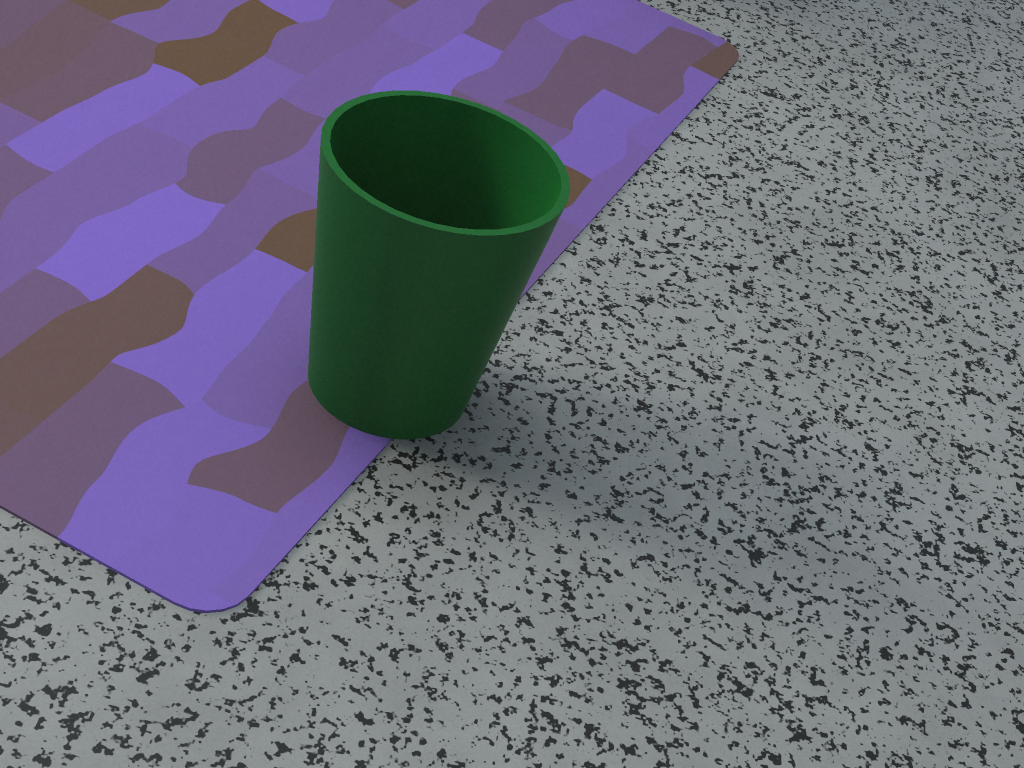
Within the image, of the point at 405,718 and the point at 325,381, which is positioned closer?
the point at 405,718

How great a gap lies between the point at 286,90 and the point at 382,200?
0.172m

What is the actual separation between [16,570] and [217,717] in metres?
0.077

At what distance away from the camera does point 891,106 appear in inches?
34.36

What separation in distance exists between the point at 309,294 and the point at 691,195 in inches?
8.14

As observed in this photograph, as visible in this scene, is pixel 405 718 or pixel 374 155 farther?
pixel 374 155

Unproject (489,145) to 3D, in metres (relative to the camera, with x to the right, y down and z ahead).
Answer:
(-0.008, -0.081, 0.574)

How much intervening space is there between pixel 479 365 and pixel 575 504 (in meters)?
0.058

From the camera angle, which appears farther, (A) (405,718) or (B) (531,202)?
(B) (531,202)

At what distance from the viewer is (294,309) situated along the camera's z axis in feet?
2.028

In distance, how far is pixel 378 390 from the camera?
560 mm

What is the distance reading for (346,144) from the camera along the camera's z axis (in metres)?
0.556

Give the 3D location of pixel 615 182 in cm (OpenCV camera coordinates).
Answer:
(4.6, -8.9, 74.4)

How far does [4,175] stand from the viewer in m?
0.637

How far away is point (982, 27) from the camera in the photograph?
983mm

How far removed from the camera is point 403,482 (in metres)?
0.563

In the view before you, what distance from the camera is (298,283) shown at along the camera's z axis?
631mm

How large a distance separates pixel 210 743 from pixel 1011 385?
1.268 ft

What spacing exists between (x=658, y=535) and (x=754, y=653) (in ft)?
0.181

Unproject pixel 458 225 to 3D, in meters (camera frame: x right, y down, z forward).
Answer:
(-0.019, -0.055, 0.591)

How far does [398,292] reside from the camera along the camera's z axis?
52.8 cm
